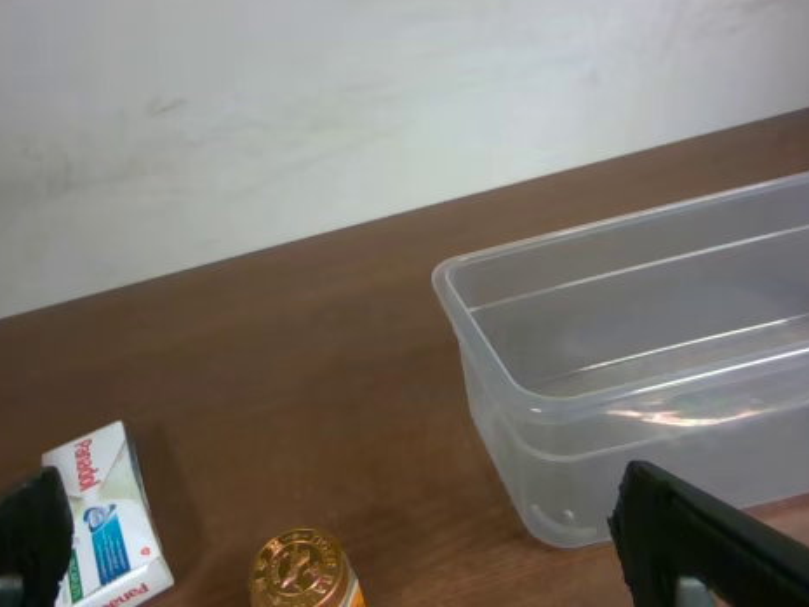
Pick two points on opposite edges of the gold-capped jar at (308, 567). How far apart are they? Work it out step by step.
True size ~ 3.9 cm
Edges: (253, 567), (350, 567)
Size in the image = 350 - 253 = 97 px
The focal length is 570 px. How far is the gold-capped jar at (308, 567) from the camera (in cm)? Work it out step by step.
Depth = focal length * true size / size in the image = 570 * 3.9 / 97 = 22.9 cm
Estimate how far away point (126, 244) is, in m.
0.604
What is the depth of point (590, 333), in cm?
33.9
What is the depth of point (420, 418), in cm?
35.3
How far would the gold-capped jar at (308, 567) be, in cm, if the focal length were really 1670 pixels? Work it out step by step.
Depth = focal length * true size / size in the image = 1670 * 3.9 / 97 = 67.1 cm
